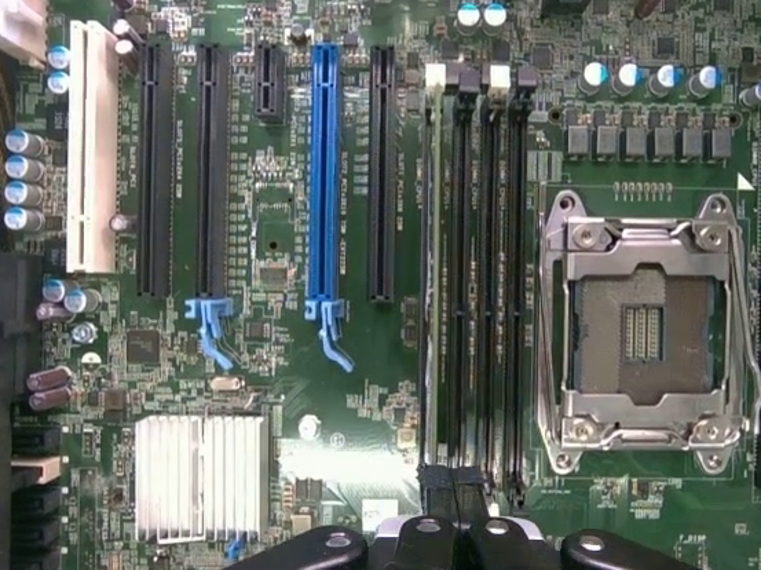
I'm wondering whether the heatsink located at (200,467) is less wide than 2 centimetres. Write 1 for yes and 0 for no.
0
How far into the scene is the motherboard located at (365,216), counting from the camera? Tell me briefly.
Close to 20.0 centimetres.
